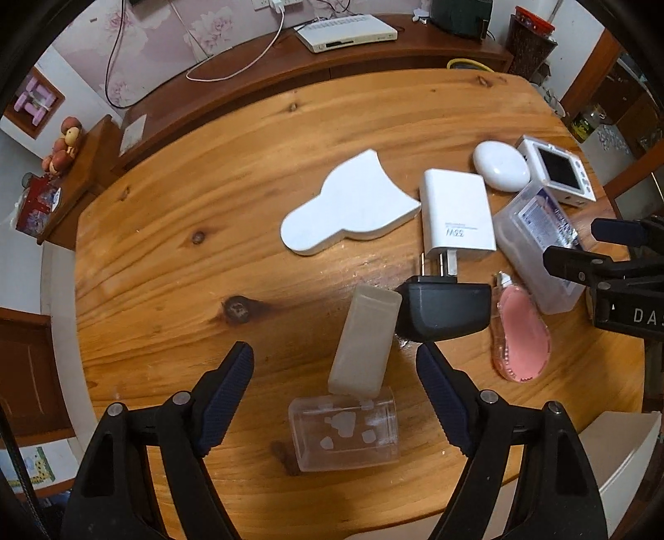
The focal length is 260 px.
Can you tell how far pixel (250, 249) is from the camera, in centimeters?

Its depth is about 17.1 cm.

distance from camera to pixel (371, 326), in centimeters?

Close to 12.0 cm.

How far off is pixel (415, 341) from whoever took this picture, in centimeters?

Roughly 13.7 cm.

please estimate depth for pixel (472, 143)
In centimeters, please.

It's about 17.6 cm away.

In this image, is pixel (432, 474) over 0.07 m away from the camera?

yes

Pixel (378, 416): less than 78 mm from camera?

no

